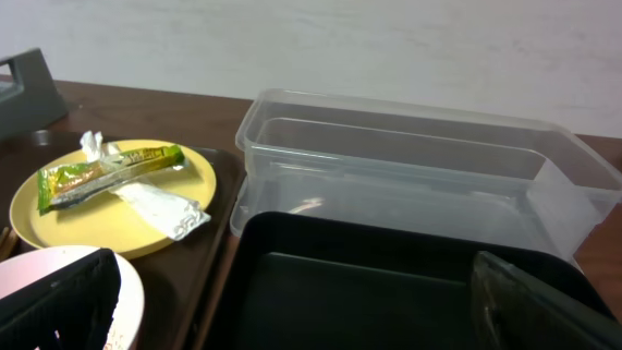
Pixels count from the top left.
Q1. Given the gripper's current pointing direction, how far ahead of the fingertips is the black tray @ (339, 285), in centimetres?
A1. 15.3 cm

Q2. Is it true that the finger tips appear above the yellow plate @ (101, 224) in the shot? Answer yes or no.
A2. No

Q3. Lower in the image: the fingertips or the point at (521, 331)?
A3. The point at (521, 331)

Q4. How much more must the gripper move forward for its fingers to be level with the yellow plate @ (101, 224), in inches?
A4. 7.8 in

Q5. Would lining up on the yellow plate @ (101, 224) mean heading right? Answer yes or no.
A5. No

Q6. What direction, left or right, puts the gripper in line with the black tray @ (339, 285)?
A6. Right

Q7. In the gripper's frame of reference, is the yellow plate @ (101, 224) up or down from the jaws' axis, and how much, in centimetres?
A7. Down: 12.7 cm

